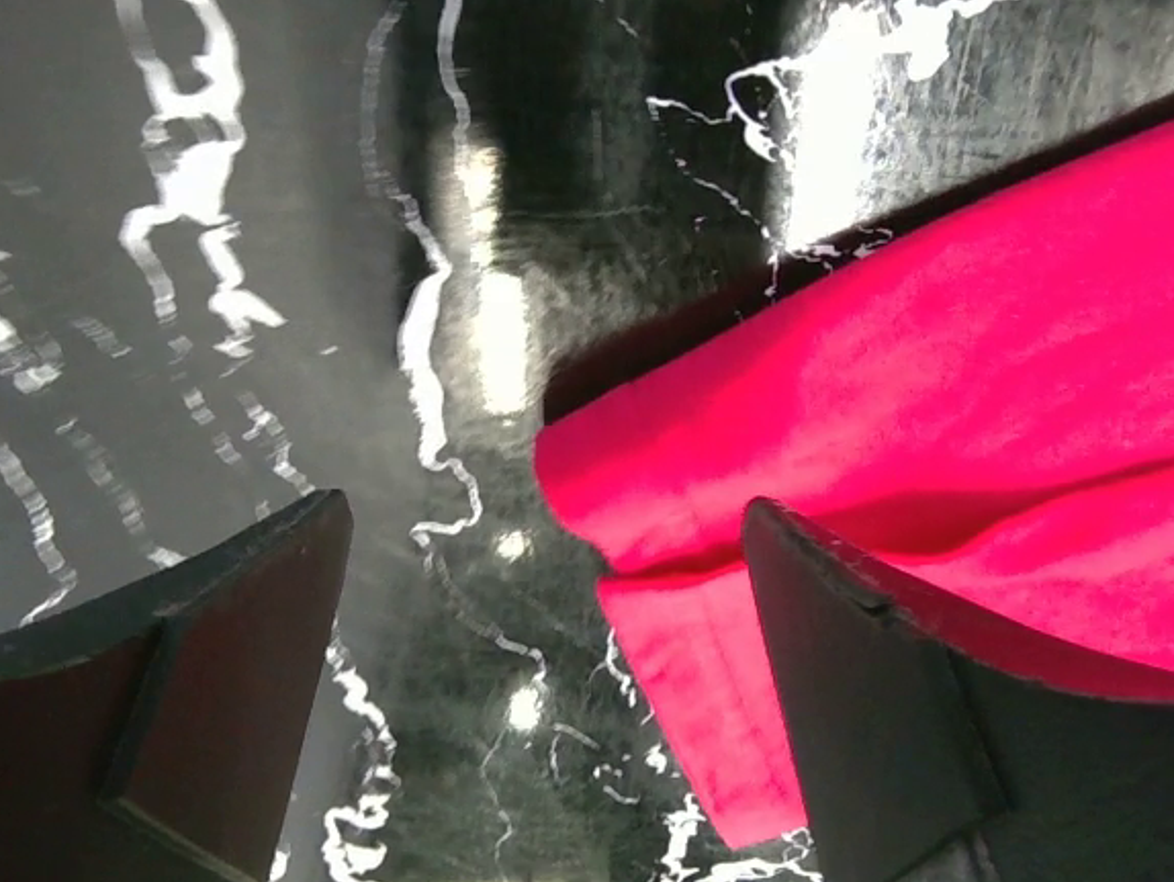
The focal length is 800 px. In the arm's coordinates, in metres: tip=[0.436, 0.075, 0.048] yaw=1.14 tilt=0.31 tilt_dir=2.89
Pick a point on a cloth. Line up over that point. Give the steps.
Cloth: pixel (976, 402)
Going straight down, the gripper lands at: (547, 486)
Gap right in the picture ≈ 0.083 m
Gap up in the picture ≈ 0.015 m
Picture right, in the arm's axes = (cos(yaw), sin(yaw)) = (cos(1.14), sin(1.14)) = (0.418, 0.909)
Picture up, in the arm's axes = (-sin(yaw), cos(yaw)) = (-0.909, 0.418)
Move = gap right × picture right + gap up × picture up = 0.083 × (0.418, 0.909) + 0.015 × (-0.909, 0.418) = (0.021, 0.082) m
New position = tip + move = (0.436, 0.075) + (0.021, 0.082) = (0.457, 0.157) m
Distance to move = √(0.021² + 0.082²) = 0.085 m
Already lined up (within 0.02 m)? 0.085 ≥ 0.02, so no
